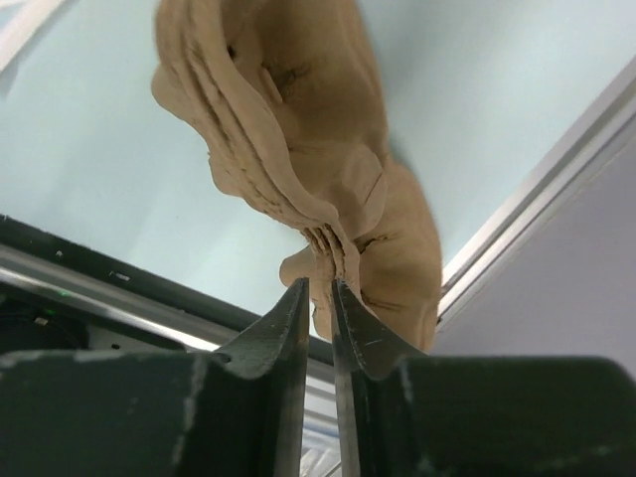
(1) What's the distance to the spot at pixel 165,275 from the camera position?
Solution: 0.267 m
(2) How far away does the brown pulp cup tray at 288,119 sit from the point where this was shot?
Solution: 0.187 m
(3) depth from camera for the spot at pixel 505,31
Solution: 0.197 m
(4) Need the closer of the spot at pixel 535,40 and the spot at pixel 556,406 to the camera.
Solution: the spot at pixel 556,406
